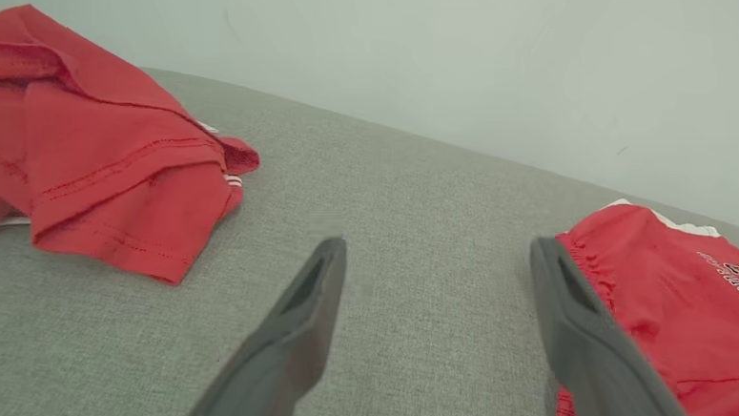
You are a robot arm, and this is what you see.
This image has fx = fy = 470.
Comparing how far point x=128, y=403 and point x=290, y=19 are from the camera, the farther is point x=290, y=19.
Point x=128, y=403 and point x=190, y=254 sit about 3.1 inches from each other.
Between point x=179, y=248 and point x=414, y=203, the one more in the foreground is point x=179, y=248.
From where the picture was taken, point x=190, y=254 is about 10.2 inches away.
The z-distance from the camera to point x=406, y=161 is 16.1 inches.
